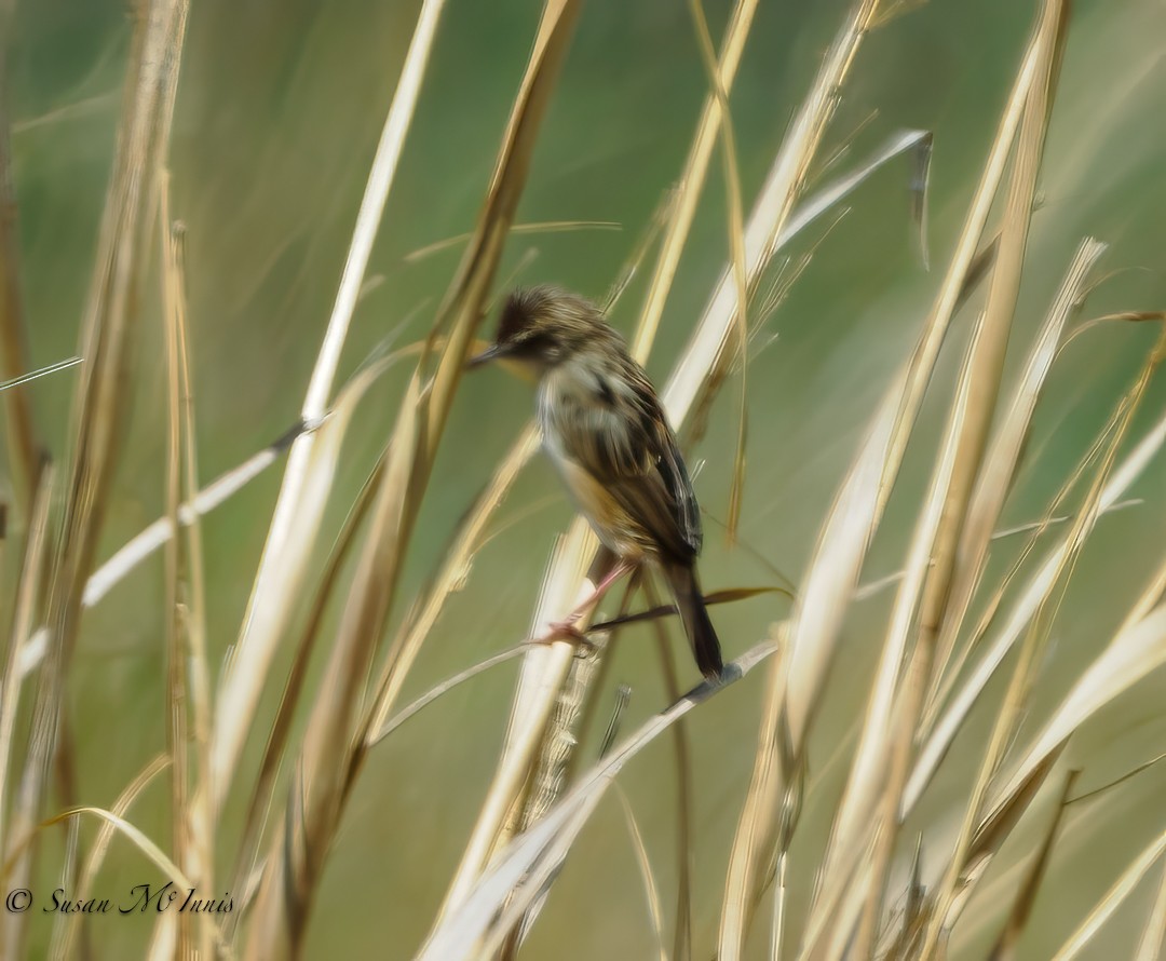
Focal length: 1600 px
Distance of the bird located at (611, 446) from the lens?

38.1 cm

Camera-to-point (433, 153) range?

42.9 cm

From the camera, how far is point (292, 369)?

41.4 cm

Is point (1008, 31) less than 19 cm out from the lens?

No

